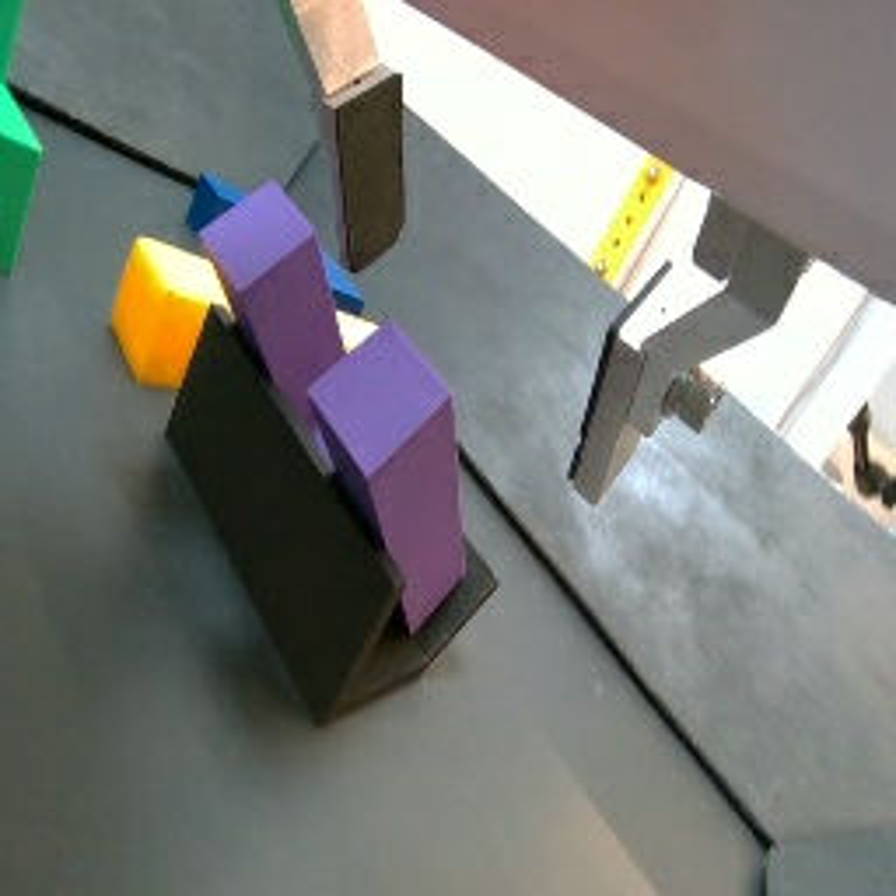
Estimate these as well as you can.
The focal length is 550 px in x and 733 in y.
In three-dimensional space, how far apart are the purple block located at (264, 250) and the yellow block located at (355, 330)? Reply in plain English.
Just about 6.7 in.
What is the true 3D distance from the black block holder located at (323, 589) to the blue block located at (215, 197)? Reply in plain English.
Looks like 11.9 in.
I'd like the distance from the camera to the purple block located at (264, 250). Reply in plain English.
About 7.1 in.
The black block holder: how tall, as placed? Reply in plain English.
I'd say 1.9 in.
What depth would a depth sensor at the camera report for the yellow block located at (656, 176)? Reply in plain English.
It's roughly 20.7 in from the lens.
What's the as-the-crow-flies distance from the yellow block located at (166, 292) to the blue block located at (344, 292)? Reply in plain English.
Somewhere around 7.9 in.
